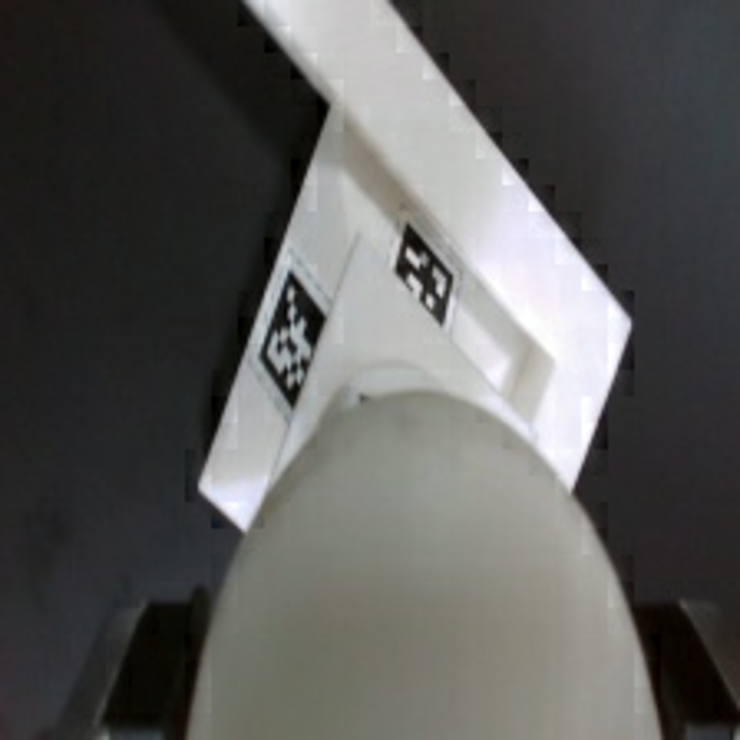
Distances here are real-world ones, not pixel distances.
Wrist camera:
A straight line from pixel (407, 295) to pixel (100, 189) would be 111mm long.
Of pixel (100, 189) and pixel (721, 592), the one sitting further away is pixel (721, 592).
The range from the camera to pixel (186, 652) is 85mm.
Out of pixel (592, 222) and pixel (71, 87), closest to the camera is pixel (71, 87).
Depth comparison of pixel (407, 295) and pixel (335, 173): the farther is pixel (335, 173).
